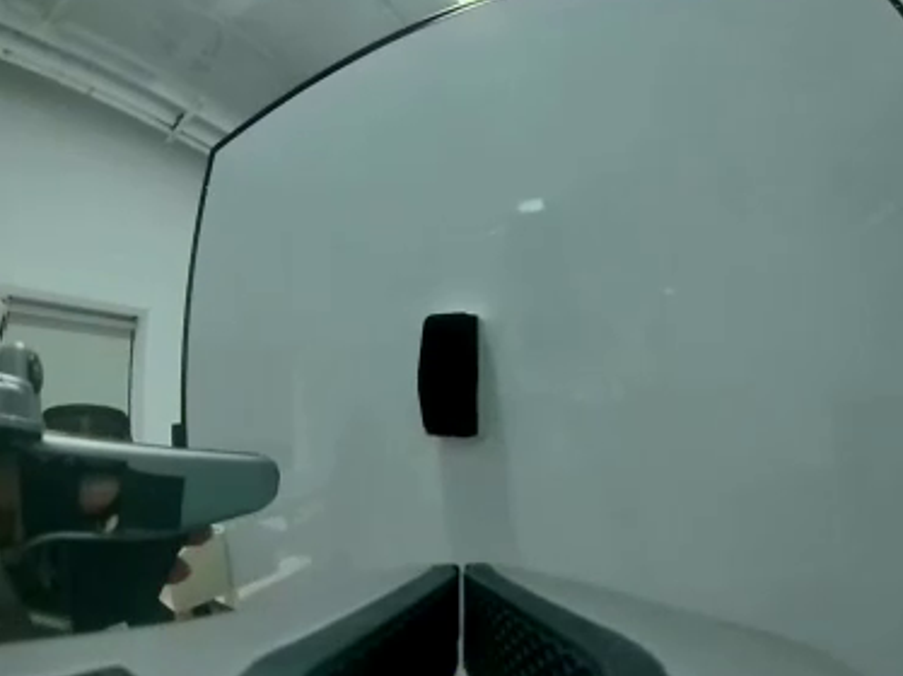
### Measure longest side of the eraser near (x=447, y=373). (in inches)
4.4 in

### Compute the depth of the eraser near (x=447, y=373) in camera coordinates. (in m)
0.317 m

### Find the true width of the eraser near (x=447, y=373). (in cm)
5.4 cm

